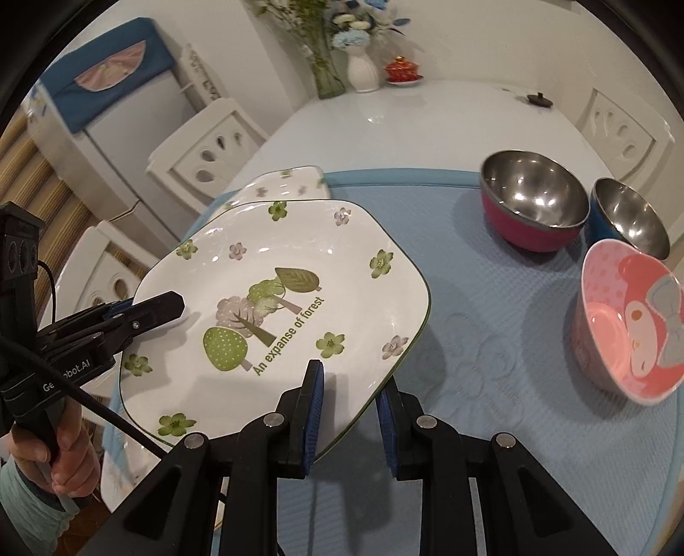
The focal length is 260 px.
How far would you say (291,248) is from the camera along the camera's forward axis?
18.1 cm

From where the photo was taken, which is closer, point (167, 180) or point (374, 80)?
point (167, 180)

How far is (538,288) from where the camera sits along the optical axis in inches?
7.64

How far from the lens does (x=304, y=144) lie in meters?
0.481

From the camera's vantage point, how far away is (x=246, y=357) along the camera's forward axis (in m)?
0.148

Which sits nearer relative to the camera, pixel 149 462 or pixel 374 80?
pixel 149 462

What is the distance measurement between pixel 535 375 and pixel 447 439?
0.511ft

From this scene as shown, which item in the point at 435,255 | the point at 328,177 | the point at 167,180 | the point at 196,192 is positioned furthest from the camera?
the point at 196,192

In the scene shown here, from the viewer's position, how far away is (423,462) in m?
0.064

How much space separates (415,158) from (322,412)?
0.381m

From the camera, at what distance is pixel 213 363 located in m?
0.151

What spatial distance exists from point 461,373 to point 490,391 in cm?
2.8

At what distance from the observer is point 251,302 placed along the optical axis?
0.167 meters

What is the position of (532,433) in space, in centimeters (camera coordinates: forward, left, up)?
(14.2, -14.2, -9.8)

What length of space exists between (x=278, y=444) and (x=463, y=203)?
295 millimetres

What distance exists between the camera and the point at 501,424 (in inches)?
6.11

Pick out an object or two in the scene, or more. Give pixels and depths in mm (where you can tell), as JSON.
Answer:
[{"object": "red steel bowl", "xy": [530, 210], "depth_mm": 216}, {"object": "blue steel bowl", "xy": [629, 218]}, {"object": "white forest-print plate", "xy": [291, 282], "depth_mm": 169}, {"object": "pink cartoon bowl", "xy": [629, 321]}]

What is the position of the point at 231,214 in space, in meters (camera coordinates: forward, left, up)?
(0.184, 0.088, 0.069)
